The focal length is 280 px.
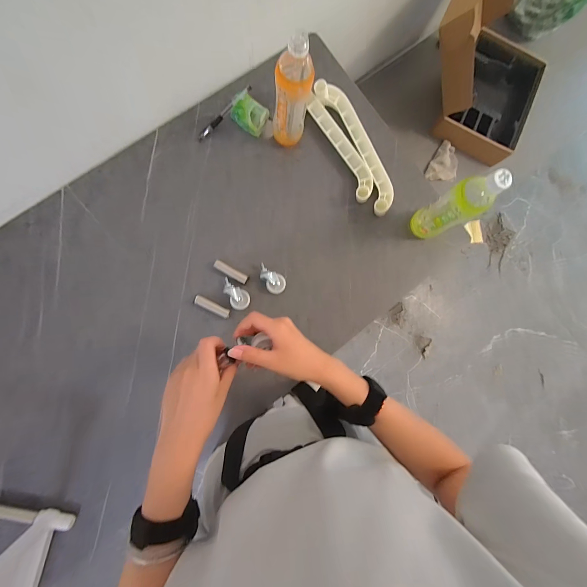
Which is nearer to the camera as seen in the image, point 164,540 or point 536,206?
point 164,540

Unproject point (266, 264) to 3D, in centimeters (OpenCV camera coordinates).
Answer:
(-5.7, -6.2, 58.2)

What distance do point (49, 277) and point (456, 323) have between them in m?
1.544

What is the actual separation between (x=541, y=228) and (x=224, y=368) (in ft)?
6.344

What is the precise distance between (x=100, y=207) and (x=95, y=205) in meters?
0.010

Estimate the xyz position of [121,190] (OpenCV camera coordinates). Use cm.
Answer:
(-34.4, -20.6, 55.4)

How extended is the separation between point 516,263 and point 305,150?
4.662ft

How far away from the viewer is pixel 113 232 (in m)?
0.555

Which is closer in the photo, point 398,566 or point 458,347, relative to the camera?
point 398,566

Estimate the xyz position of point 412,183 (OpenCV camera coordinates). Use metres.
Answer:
(0.261, -0.241, 0.608)

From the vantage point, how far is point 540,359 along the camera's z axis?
1.431 metres

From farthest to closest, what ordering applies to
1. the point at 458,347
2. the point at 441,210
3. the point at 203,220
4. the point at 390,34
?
the point at 458,347
the point at 390,34
the point at 203,220
the point at 441,210

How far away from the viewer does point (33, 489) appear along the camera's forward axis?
1.639 ft

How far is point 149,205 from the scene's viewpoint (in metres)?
0.566

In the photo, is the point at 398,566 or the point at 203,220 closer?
the point at 398,566

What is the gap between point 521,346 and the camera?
1416 millimetres

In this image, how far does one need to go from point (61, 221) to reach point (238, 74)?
478mm

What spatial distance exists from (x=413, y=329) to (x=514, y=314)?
56.7 cm

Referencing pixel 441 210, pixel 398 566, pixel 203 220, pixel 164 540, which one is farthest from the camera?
pixel 203 220

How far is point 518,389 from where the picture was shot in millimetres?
1376

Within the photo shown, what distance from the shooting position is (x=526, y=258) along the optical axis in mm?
1448

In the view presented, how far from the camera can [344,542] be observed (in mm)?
182

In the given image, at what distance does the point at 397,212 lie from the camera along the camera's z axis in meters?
0.614
